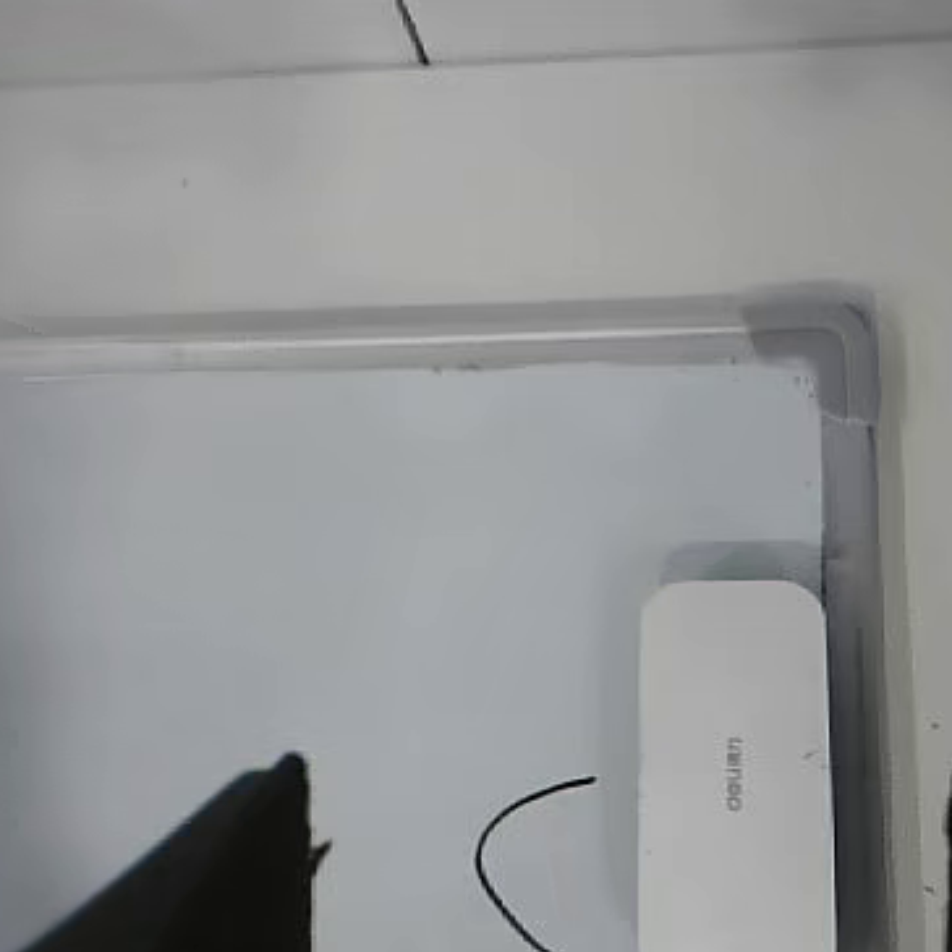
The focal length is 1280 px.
(1) With 480 mm more along my pointing direction, would I still be short of the eraser at column 733, row 788? Answer yes or no.
Solution: No
(2) distance left right from fingers to the eraser at column 733, row 788? Use mm. Leave out the unit. Use signs: + is left.
Solution: -39
